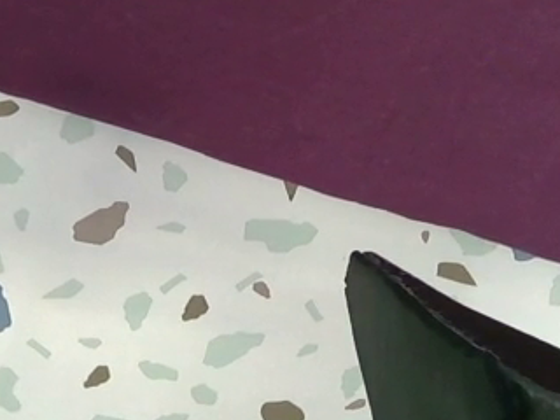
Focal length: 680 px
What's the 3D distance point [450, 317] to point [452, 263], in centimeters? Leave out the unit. 16.0
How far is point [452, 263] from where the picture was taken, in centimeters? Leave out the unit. 26.5
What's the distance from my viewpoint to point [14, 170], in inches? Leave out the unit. 8.6
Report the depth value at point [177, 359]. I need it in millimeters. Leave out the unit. 265
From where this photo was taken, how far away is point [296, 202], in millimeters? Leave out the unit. 241
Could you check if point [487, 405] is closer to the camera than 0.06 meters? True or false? False
